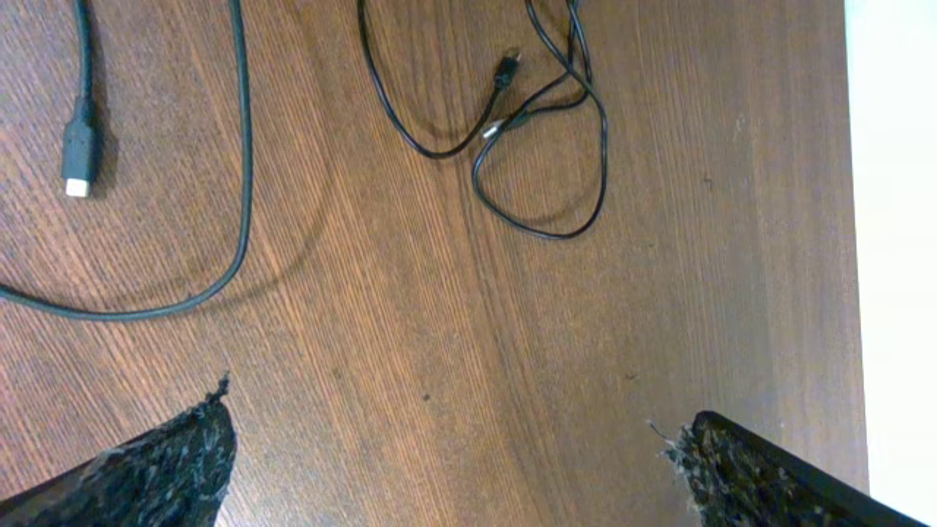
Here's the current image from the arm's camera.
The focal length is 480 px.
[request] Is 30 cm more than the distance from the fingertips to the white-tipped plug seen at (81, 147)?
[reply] yes
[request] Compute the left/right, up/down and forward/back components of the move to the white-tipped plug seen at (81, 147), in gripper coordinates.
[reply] 16.2 cm left, 3.0 cm up, 12.7 cm forward
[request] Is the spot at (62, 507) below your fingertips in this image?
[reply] yes
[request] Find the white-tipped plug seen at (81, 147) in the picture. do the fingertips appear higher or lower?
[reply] lower
